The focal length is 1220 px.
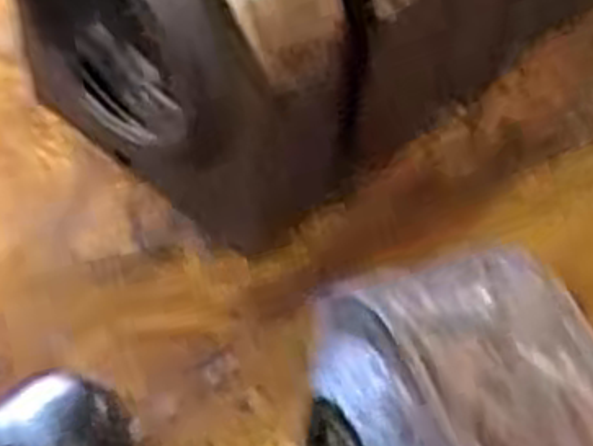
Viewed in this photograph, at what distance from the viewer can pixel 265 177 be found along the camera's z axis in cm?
91.4

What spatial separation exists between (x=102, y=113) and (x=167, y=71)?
7.19 inches

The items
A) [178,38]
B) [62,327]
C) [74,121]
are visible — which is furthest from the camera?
[74,121]

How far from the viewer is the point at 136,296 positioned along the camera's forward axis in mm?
954

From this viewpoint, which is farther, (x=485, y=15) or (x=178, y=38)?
(x=485, y=15)

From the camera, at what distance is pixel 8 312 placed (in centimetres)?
94.8

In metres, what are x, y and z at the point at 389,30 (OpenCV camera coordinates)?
(0.068, -0.141, 0.894)

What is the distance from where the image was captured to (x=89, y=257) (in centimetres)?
97.5

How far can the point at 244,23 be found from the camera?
0.841m

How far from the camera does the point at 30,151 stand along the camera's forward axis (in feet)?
3.465

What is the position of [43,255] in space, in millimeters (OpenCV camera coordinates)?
(-208, 27, 988)

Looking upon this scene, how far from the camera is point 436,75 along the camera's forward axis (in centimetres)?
97.5

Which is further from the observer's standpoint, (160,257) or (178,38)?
(160,257)

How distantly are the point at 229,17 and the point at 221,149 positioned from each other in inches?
3.90

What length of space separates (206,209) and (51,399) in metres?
0.188

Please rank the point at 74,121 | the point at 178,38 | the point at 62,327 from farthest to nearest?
the point at 74,121 → the point at 62,327 → the point at 178,38

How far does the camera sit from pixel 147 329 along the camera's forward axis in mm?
958

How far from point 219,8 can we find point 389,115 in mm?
178

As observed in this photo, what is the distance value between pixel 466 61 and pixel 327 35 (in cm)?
19.3

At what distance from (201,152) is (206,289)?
13.2 centimetres

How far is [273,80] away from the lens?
86.0cm

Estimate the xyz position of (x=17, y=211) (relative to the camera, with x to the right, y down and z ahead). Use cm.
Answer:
(-23.6, -1.0, 101.7)

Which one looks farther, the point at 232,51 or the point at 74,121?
the point at 74,121
